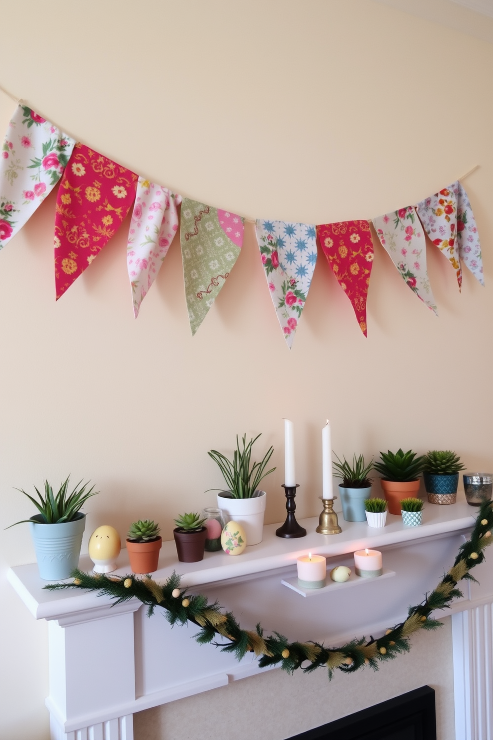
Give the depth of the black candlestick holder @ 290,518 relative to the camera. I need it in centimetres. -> 164.0 centimetres
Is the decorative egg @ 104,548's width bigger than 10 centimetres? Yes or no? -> No
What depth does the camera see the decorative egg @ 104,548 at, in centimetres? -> 141.3 centimetres
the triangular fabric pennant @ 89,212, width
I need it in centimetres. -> 12.8 centimetres
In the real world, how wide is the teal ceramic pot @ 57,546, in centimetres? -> 10.1 centimetres
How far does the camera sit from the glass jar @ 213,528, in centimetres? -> 154.5 centimetres
